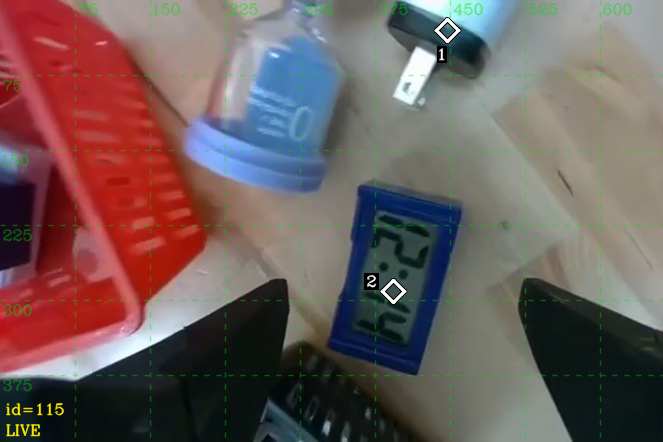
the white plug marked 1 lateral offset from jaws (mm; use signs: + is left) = -9
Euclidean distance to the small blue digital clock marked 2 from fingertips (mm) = 24
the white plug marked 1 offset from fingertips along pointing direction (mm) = 15
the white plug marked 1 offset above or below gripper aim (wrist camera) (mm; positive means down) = -67
